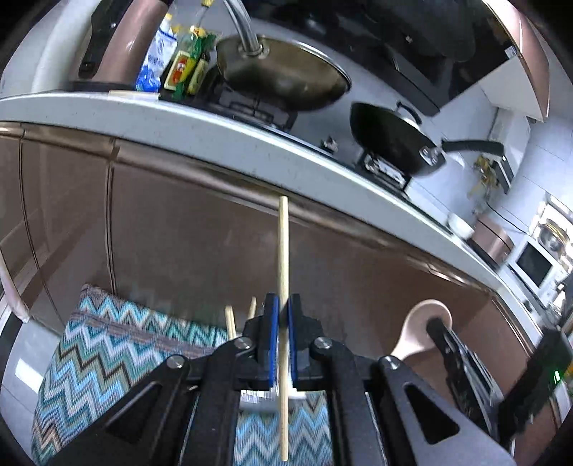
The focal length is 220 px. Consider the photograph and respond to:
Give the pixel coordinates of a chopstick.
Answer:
(282, 265)

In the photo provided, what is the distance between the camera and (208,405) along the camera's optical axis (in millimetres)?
45

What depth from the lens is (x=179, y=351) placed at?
0.307 meters

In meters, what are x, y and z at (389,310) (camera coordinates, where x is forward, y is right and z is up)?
(0.440, 0.239, -0.157)

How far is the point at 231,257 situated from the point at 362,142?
463 millimetres

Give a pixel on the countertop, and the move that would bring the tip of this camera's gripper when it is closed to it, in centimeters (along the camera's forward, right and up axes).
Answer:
(222, 140), offset (7.7, -6.4, 14.0)

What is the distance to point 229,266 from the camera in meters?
0.310

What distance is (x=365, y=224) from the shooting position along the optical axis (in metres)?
0.293

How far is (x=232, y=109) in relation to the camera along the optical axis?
1.449ft

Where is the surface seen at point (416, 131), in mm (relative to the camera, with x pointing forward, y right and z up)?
(381, 297, 247)

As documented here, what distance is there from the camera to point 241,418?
0.256 meters

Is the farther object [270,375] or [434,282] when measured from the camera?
[434,282]

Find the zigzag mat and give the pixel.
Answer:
[107, 354]

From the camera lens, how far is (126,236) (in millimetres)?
262

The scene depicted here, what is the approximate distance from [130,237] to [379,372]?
0.329m

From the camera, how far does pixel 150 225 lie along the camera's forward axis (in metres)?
0.258

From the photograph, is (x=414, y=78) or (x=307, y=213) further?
(x=414, y=78)

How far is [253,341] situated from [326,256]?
253 millimetres

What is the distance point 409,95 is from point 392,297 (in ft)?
2.532

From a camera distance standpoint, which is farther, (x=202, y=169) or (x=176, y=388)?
(x=202, y=169)
